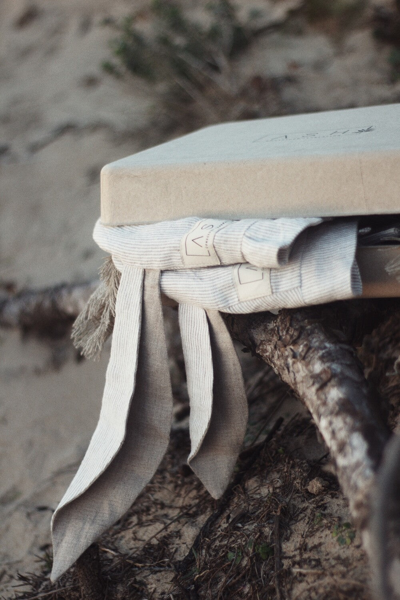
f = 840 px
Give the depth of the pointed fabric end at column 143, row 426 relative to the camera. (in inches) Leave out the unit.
27.2
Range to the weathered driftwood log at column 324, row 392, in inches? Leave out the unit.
23.6
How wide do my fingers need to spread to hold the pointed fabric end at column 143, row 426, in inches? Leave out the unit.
2.2
